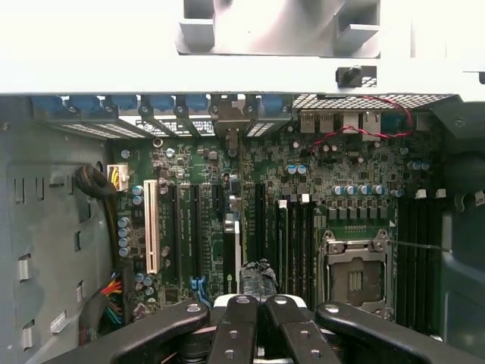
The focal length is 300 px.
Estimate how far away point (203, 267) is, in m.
0.289
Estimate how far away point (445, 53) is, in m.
0.311
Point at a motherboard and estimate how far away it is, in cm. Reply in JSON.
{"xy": [297, 201], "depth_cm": 28.3}
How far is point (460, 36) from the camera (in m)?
0.311
